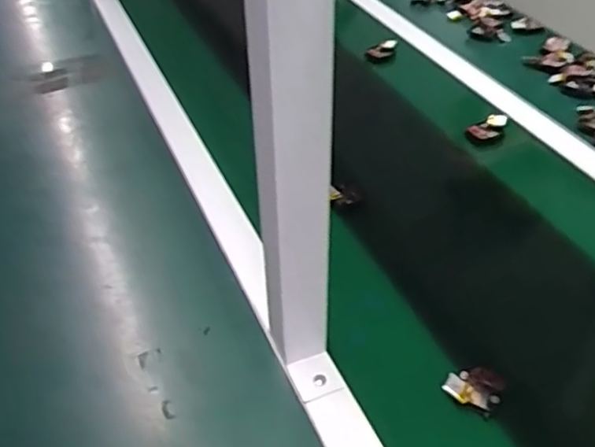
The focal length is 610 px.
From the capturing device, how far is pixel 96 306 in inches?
23.31

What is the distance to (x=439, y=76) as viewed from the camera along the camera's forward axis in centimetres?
99.8

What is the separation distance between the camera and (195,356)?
0.536 m

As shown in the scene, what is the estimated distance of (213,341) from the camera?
547 mm

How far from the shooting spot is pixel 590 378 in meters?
0.803

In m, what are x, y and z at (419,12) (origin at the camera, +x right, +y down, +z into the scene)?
(0.216, -0.372, 1.080)

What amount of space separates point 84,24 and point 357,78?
49.6 cm

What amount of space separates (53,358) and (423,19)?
0.840 m

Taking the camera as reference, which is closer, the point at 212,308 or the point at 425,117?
the point at 212,308

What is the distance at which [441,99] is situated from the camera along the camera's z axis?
1063mm

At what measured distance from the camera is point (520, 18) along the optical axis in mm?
990

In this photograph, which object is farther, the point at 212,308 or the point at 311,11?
the point at 212,308

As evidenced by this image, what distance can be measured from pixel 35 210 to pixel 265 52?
0.395 meters

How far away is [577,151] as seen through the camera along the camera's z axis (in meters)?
0.777

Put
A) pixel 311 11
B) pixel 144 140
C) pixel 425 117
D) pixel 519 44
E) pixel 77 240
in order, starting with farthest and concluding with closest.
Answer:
pixel 425 117, pixel 519 44, pixel 144 140, pixel 77 240, pixel 311 11

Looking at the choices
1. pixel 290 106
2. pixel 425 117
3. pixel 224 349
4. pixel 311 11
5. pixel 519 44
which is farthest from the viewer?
pixel 425 117

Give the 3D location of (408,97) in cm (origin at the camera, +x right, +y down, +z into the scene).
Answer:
(19.4, -21.8, 106.4)

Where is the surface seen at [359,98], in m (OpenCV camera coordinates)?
(0.112, -0.225, 1.105)

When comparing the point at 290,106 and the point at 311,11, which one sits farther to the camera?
the point at 290,106

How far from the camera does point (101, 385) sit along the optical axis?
1.708ft

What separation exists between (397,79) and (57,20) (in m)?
0.635

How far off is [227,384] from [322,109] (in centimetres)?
24.0

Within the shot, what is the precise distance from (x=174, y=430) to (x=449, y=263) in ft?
2.325
